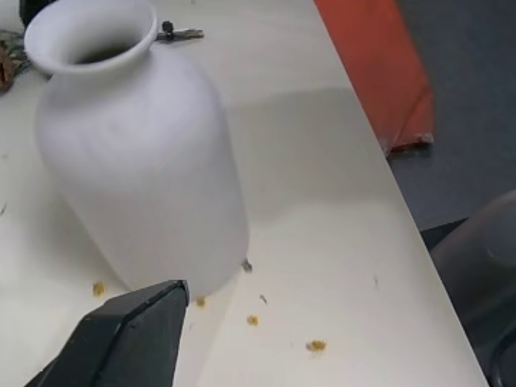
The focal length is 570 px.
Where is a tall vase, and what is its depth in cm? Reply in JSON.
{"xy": [134, 142], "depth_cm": 20.3}
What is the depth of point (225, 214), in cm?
26.0
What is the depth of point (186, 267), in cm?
26.0
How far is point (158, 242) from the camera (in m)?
0.24
